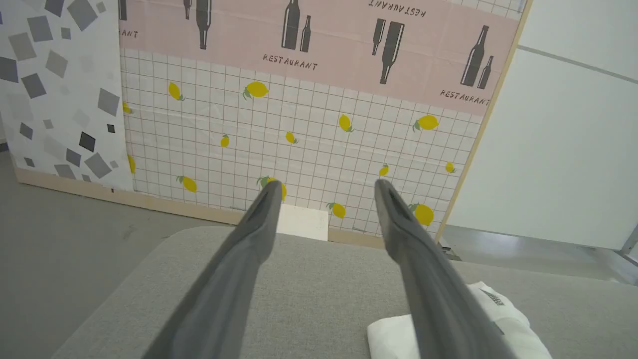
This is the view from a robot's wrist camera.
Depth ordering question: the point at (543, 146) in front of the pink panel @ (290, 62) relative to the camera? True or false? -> false
